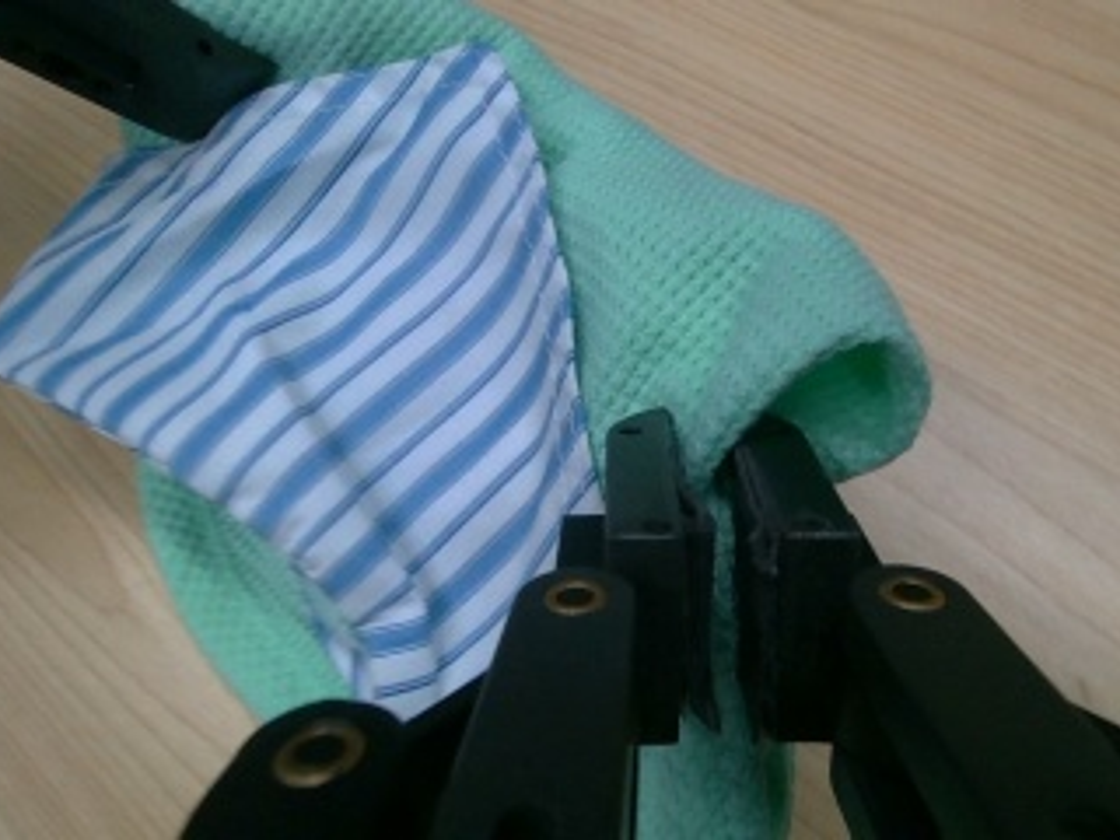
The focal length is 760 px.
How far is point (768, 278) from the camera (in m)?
0.093
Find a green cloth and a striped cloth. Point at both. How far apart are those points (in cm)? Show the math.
Green cloth: pixel (736, 313), depth ≈ 9.4 cm
Striped cloth: pixel (285, 309), depth ≈ 13.1 cm
Gap in the image plane ≈ 7.3 cm
Depth gap = 13.1 - 9.4 = 3.7 cm
Distance = √(gap in the image plane² + depth gap²) = √(7.3² + 3.7²) = 8.2 cm
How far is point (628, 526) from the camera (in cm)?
7.5
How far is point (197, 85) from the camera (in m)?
0.115
